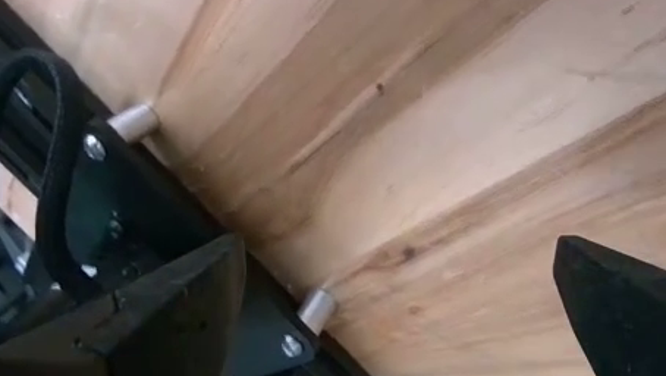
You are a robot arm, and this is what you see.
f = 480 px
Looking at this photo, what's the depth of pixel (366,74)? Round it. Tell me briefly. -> The camera sees pixel (366,74) at a depth of 13 cm.
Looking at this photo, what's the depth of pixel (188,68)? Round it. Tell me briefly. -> The camera sees pixel (188,68) at a depth of 17 cm.
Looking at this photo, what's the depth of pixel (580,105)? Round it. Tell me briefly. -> The camera sees pixel (580,105) at a depth of 11 cm.
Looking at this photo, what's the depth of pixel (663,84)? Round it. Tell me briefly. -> The camera sees pixel (663,84) at a depth of 10 cm.
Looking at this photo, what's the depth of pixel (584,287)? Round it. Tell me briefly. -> The camera sees pixel (584,287) at a depth of 9 cm.
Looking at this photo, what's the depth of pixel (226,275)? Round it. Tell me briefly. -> The camera sees pixel (226,275) at a depth of 10 cm.
